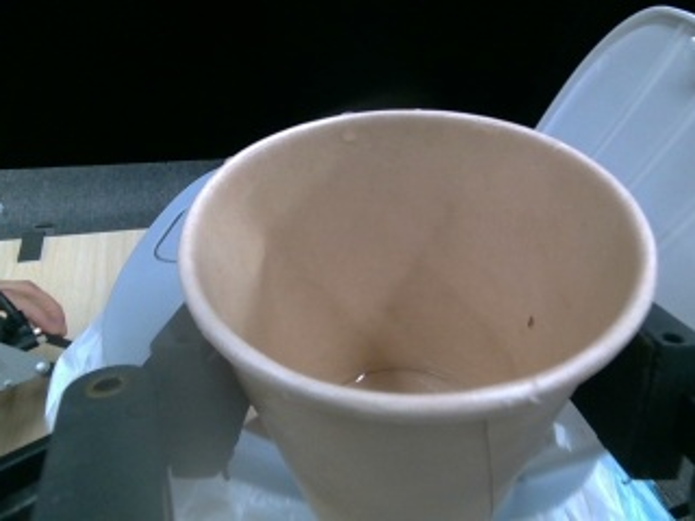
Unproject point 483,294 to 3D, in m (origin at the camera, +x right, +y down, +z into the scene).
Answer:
(0.036, 0.009, 0.123)

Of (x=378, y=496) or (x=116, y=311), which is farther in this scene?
(x=116, y=311)

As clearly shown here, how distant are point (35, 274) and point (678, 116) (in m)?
0.553

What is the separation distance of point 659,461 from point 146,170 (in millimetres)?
1831

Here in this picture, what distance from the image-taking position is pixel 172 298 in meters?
0.187

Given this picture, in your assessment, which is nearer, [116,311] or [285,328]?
[285,328]

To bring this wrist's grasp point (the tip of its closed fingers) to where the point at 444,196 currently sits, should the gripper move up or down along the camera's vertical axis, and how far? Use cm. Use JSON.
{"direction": "up", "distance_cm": 2.2}

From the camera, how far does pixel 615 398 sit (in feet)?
0.247

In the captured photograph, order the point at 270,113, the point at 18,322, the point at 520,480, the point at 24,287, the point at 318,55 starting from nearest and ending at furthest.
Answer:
the point at 520,480 < the point at 18,322 < the point at 24,287 < the point at 318,55 < the point at 270,113

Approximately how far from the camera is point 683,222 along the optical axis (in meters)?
0.129

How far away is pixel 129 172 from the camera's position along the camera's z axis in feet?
5.509

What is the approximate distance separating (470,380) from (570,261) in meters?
0.071

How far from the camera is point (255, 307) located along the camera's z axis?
9.6cm

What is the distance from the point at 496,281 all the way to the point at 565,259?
0.028 meters

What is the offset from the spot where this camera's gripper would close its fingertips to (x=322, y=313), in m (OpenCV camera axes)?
(-0.019, 0.009, 0.024)

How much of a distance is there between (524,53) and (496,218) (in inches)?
60.36

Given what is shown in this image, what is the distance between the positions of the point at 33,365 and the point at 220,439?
0.985 ft

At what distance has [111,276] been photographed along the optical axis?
0.506 metres

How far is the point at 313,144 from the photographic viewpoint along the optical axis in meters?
0.096

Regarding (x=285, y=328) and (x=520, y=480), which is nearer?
(x=285, y=328)

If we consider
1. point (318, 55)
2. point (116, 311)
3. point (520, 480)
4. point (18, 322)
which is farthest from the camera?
point (318, 55)

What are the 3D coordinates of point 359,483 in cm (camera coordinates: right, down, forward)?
(0.2, 3.2, 6.8)

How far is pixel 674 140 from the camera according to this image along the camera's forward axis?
14.2 centimetres

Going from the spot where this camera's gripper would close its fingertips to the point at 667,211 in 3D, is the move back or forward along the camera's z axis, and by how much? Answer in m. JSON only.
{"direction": "forward", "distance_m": 0.025}

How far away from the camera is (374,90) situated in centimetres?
145.9

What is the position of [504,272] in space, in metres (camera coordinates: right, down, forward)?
(0.037, 0.003, 0.111)

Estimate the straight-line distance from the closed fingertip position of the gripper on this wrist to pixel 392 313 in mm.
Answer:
38
